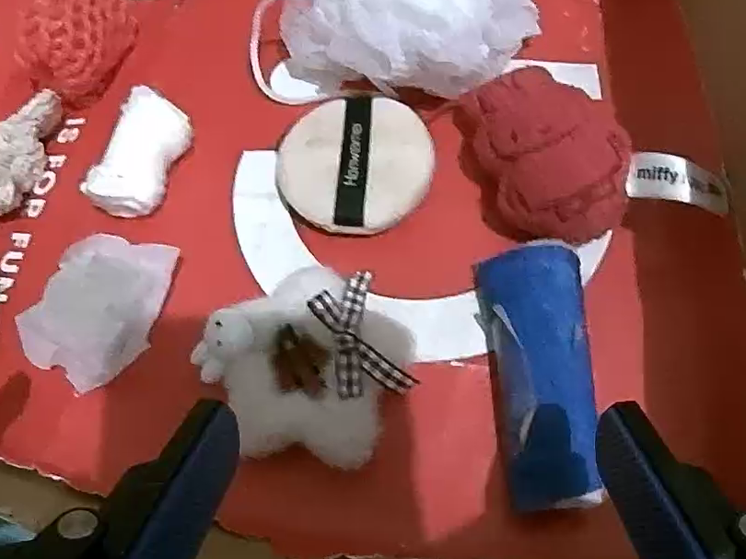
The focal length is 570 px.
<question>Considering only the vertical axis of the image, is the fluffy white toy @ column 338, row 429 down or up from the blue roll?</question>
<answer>Down.</answer>
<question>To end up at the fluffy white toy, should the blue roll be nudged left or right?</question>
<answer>Left.</answer>
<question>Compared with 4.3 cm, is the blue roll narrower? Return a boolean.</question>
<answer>True</answer>
